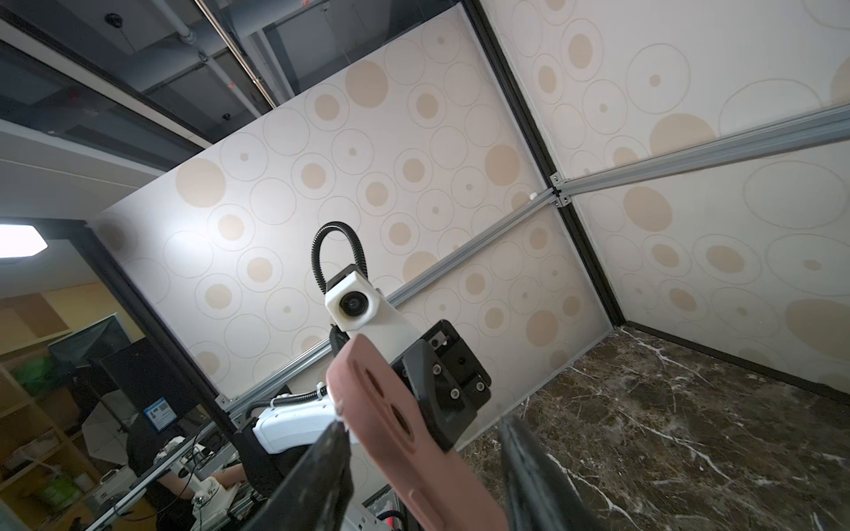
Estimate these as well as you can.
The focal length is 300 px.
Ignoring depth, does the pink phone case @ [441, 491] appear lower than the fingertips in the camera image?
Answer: yes
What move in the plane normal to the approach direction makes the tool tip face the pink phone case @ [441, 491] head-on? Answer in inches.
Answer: right by 0.3, down by 1.4
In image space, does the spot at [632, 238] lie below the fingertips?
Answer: no
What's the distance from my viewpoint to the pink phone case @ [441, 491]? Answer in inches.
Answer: 4.4
